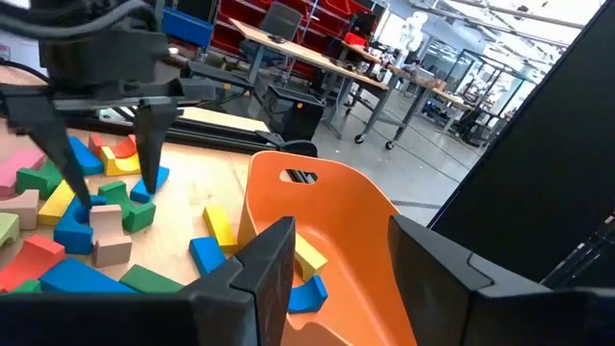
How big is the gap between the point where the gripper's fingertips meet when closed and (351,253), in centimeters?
34.9

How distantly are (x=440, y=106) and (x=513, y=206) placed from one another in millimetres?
4681

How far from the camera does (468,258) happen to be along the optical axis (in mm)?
72

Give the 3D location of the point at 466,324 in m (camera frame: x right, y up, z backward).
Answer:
(0.031, -0.029, -0.060)

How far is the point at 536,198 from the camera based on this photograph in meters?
1.113

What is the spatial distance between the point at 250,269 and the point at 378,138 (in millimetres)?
3980

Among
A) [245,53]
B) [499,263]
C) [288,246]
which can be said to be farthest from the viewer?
[245,53]

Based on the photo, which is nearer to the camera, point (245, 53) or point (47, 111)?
point (47, 111)

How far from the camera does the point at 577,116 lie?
3.421ft

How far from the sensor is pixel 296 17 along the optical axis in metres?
3.233

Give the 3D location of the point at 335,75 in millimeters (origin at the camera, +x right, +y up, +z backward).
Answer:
(305, 1154, -3622)

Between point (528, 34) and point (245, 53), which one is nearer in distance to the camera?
point (245, 53)

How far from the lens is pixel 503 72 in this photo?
481.5cm

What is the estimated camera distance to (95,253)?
0.989 ft

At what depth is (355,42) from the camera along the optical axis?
367.0 cm

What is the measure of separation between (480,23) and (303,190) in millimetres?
5625

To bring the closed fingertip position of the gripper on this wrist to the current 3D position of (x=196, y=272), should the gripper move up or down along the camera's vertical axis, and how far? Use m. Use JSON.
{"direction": "down", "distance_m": 0.089}

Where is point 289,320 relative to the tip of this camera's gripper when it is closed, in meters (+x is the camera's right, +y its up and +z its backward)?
(-0.027, -0.098, -0.139)

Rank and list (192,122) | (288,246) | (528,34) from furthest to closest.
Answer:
(528,34)
(192,122)
(288,246)

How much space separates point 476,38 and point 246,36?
13.428 ft

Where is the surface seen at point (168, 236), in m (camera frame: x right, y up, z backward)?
(-0.167, -0.074, -0.367)

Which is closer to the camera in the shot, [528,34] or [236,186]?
[236,186]

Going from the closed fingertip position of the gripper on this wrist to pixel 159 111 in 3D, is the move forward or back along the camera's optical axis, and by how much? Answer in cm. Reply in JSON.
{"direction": "forward", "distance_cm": 14.9}

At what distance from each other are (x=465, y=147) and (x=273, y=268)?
18.509 feet

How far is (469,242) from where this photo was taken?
132.9 cm

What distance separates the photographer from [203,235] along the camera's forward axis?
39.0 centimetres

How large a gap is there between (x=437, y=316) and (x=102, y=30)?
0.226 meters
